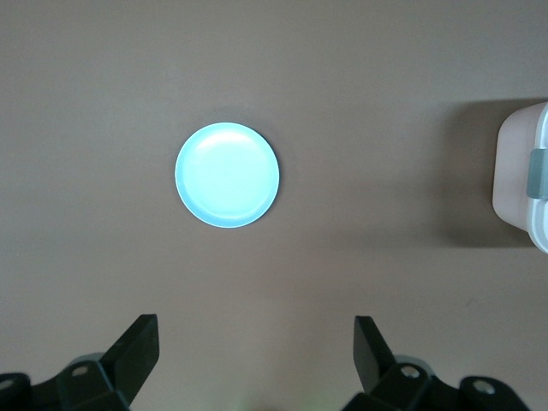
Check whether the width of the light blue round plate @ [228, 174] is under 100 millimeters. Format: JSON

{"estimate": false}

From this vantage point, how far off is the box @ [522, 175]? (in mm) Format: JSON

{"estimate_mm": 473}

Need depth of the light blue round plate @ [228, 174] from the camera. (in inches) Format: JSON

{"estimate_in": 23.3}

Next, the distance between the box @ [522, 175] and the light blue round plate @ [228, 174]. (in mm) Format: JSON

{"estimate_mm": 457}

